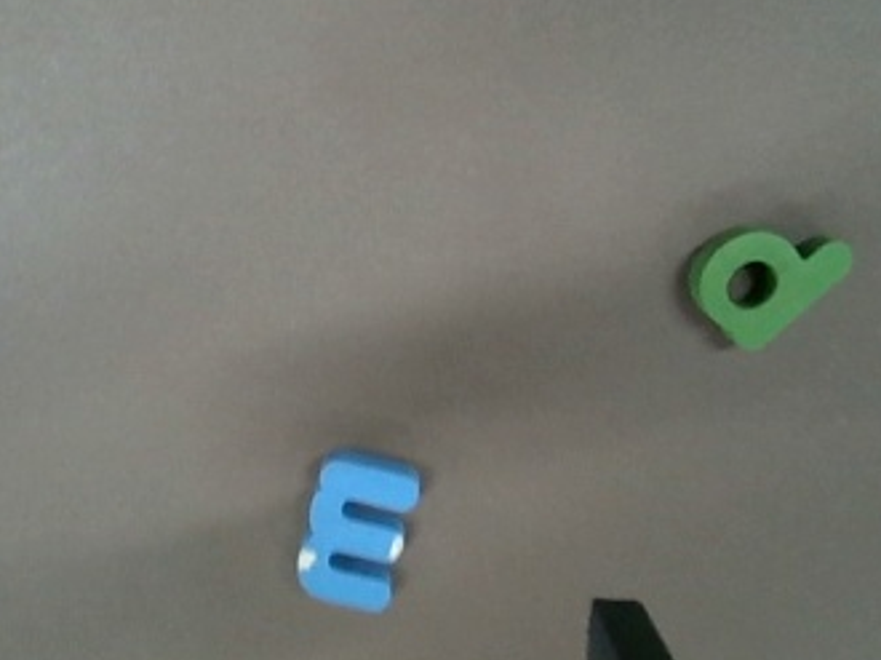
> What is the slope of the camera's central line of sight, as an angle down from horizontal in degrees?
74
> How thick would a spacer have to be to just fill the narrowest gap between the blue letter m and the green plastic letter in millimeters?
75
